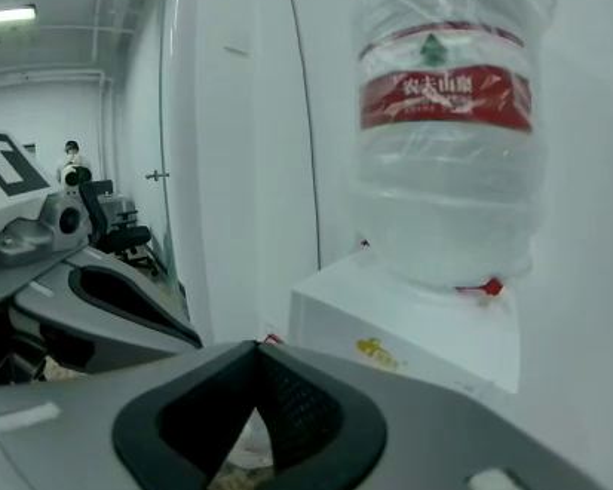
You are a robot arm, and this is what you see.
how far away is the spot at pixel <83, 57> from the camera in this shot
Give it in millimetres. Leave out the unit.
1481

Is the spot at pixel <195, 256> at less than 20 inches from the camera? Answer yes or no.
no

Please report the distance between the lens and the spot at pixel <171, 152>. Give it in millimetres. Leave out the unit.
510

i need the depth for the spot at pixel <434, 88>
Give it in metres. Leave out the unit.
0.172

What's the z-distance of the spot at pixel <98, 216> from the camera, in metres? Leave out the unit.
1.403

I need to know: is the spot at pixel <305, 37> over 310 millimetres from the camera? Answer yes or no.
yes

